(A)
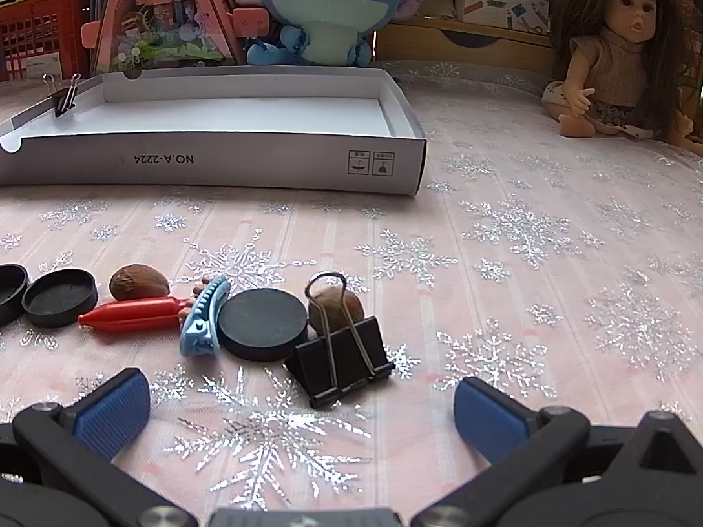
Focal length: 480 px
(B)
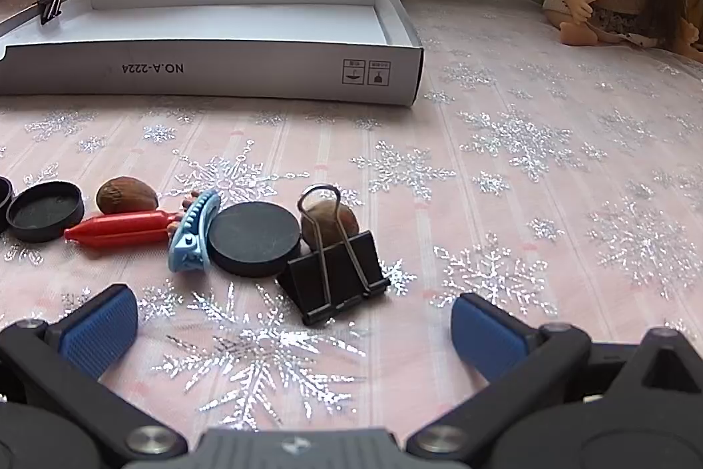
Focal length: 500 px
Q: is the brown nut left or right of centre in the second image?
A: left
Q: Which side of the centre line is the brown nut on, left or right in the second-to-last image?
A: left
